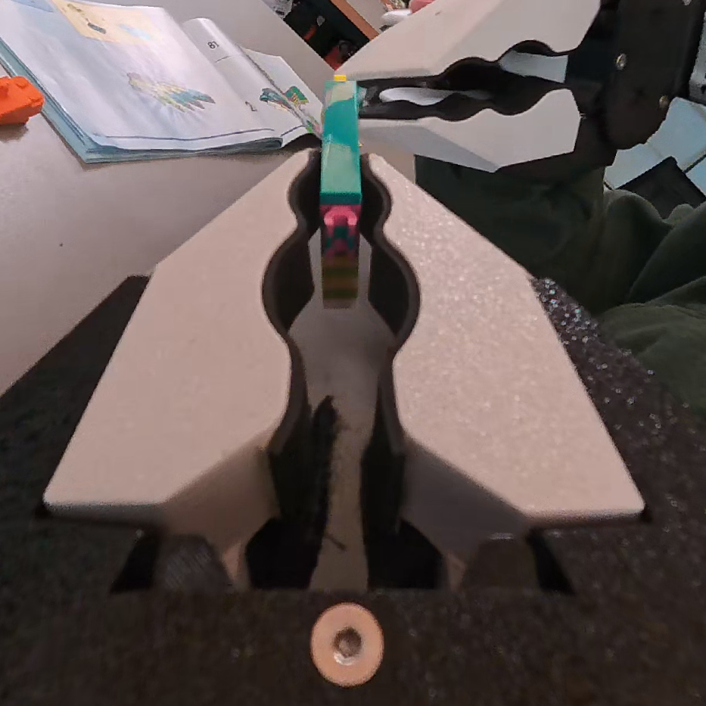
Question: The surface at (287,40): more than 200 cm from the lens or not?
[A] Yes
[B] No
Answer: B

Question: The surface at (144,557) or the surface at (458,323), farther from camera?
[A] the surface at (458,323)
[B] the surface at (144,557)
Answer: A

Question: Which one is more in the foreground, the surface at (647,253) or the surface at (638,489)?
[A] the surface at (647,253)
[B] the surface at (638,489)
Answer: B

Question: How far away from the viewer does the surface at (103,343) sit?
[A] 8.4 cm
[B] 16.9 cm
Answer: A

